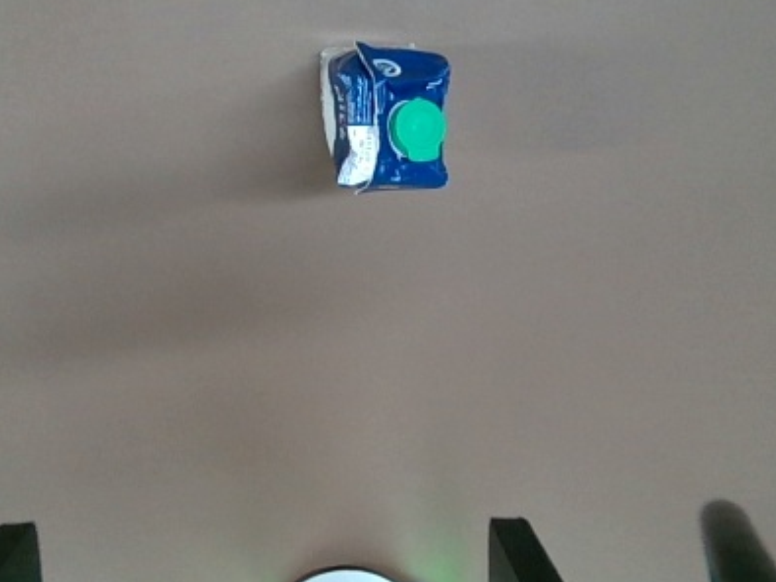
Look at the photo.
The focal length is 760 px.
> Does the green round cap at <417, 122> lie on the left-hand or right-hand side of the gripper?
I'm going with right.
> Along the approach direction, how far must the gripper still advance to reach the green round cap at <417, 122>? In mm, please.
276 millimetres.
